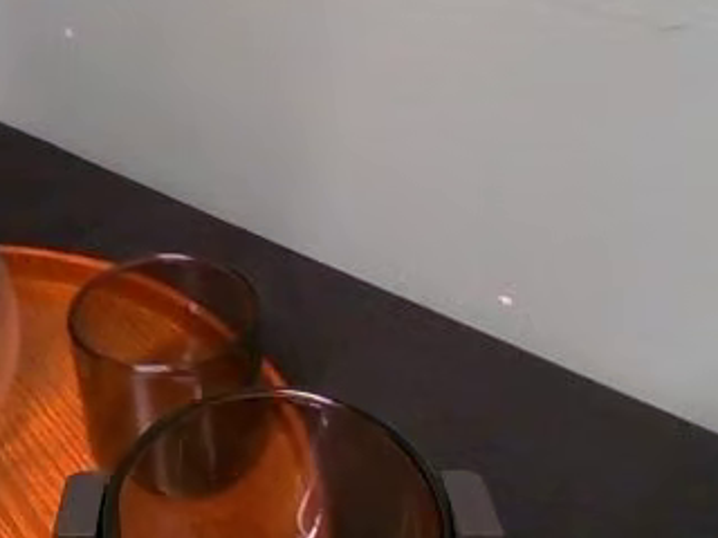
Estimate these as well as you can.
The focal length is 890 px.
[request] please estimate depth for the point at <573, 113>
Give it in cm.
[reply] about 35.0 cm
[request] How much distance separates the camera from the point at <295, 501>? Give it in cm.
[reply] about 20.3 cm
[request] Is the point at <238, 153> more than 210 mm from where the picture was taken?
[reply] yep
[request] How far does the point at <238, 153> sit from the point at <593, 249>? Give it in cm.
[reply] about 19.7 cm
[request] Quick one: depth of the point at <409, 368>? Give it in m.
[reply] about 0.384 m
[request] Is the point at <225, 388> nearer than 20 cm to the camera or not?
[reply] nope
